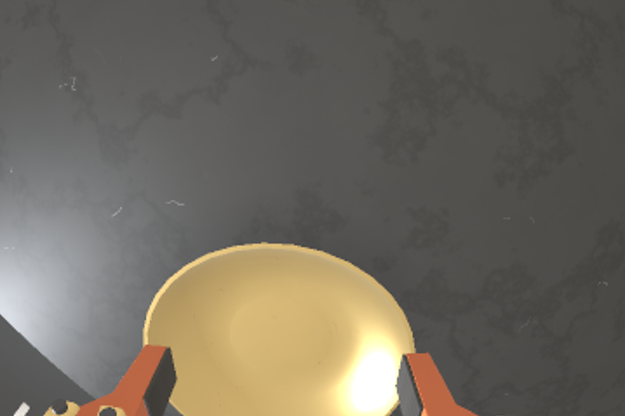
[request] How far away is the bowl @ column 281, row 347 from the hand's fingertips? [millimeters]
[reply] around 179 mm
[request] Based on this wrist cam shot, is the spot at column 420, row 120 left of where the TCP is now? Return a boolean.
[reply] false
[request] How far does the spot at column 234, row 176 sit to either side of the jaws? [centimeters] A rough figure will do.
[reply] 4 cm left
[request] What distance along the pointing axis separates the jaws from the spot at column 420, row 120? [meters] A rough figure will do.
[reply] around 0.14 m
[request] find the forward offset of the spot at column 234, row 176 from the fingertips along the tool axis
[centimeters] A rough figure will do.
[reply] around 15 cm
